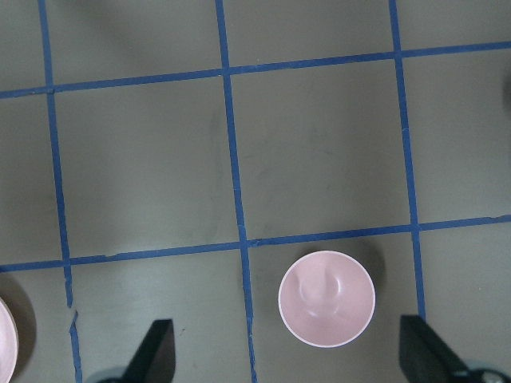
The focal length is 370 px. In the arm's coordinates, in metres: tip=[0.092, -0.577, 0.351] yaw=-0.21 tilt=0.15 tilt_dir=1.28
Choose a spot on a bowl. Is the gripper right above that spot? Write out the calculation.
Bowl: pixel (327, 297)
Where the gripper would land: (266, 247)
Gap right in the picture: about 0.082 m
Gap up in the picture: about -0.069 m
Picture right, in the arm's axes = (cos(yaw), sin(yaw)) = (cos(-0.21), sin(-0.21)) = (0.978, -0.208)
Picture up, in the arm's axes = (-sin(yaw), cos(yaw)) = (0.208, 0.978)
Move = gap right * picture right + gap up * picture up = 0.082 * (0.978, -0.208) + (-0.069) * (0.208, 0.978) = (0.066, -0.085) m
New position = tip + move = (0.092, -0.577) + (0.066, -0.085) = (0.158, -0.662) m
Length of the move = sqrt(0.066^2 + (-0.085)^2) = 0.108 m
Lined up (within 0.02 m)? 0.108 >= 0.02, so no
